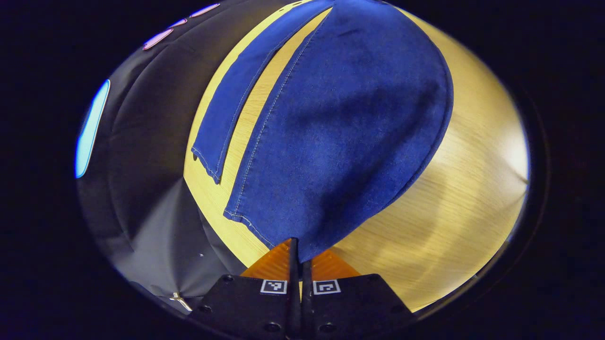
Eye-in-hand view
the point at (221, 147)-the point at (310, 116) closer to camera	the point at (310, 116)
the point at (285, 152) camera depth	146 mm
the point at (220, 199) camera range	243 mm
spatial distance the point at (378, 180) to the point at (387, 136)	35 mm
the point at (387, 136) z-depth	88 mm
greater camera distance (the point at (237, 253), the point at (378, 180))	the point at (237, 253)
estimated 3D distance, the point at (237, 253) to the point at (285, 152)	222 mm
